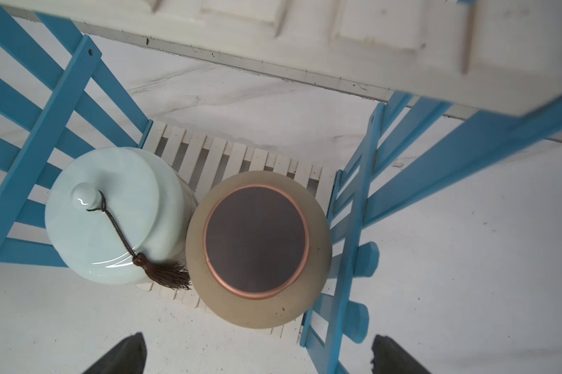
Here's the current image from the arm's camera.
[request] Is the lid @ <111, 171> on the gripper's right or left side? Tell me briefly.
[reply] Measured against the claw, the lid @ <111, 171> lies left.
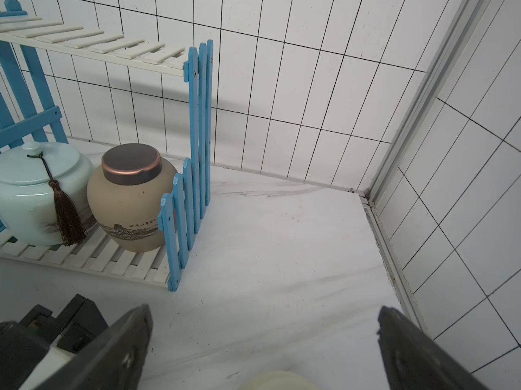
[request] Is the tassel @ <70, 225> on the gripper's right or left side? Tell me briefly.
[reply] Measured against the claw, the tassel @ <70, 225> lies left.
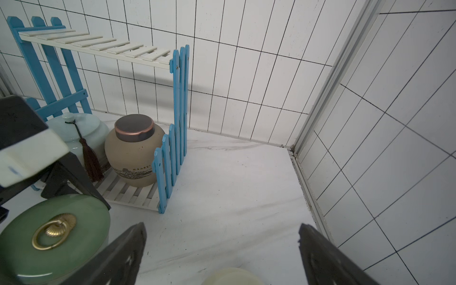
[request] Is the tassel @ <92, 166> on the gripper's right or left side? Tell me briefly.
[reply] Measured against the claw, the tassel @ <92, 166> lies left.
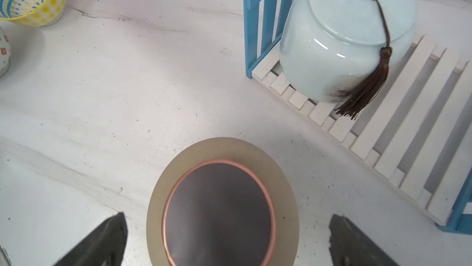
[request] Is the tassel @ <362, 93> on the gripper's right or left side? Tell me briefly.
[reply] Measured against the claw, the tassel @ <362, 93> lies right.
